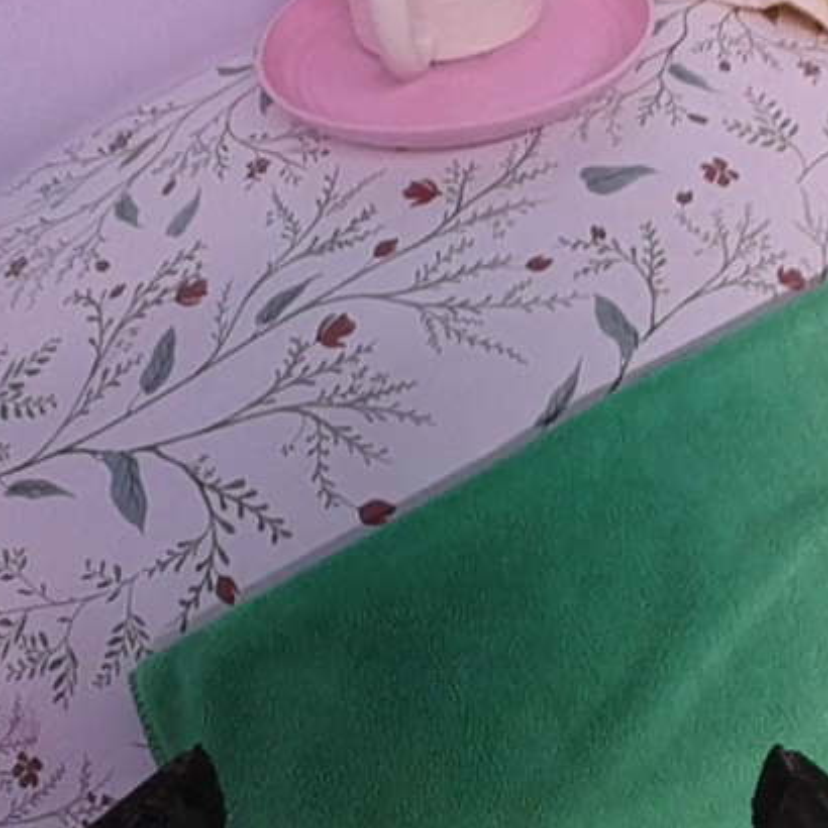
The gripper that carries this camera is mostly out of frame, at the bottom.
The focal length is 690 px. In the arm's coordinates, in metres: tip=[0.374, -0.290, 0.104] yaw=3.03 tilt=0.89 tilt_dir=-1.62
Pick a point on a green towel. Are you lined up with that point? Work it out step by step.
Green towel: pixel (495, 726)
Going straight down, the gripper lands at: (518, 777)
Offset right in the picture ≈ -0.006 m
Offset up in the picture ≈ 0.015 m
Picture right, in the arm's axes = (cos(yaw), sin(yaw)) = (cos(3.03), sin(3.03)) = (-0.994, 0.111)
Picture up, in the arm's axes = (-sin(yaw), cos(yaw)) = (-0.111, -0.994)
Move = offset right · picture right + offset up · picture up = -0.006 · (-0.994, 0.111) + 0.015 · (-0.111, -0.994) = (0.004, -0.016) m
Goal = tip + move = (0.374, -0.290) + (0.004, -0.016) = (0.378, -0.306) m
Length of the move = √(0.004² + (-0.016)²) = 0.016 m
Lined up (within 0.02 m)? 0.016 < 0.02, so yes
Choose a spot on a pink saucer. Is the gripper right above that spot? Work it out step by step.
Pink saucer: pixel (503, 93)
Going straight down, the gripper lands at: (518, 777)
Offset right in the picture ≈ 0.002 m
Offset up in the picture ≈ 0.281 m
Picture right, in the arm's axes = (cos(yaw), sin(yaw)) = (cos(3.03), sin(3.03)) = (-0.994, 0.111)
Picture up, in the arm's axes = (-sin(yaw), cos(yaw)) = (-0.111, -0.994)
Move = offset right · picture right + offset up · picture up = 0.002 · (-0.994, 0.111) + 0.281 · (-0.111, -0.994) = (-0.033, -0.279) m
Goal = tip + move = (0.374, -0.290) + (-0.033, -0.279) = (0.341, -0.569) m
Length of the move = √((-0.033)² + (-0.279)²) = 0.281 m
Lined up (within 0.02 m)? 0.281 ≥ 0.02, so no
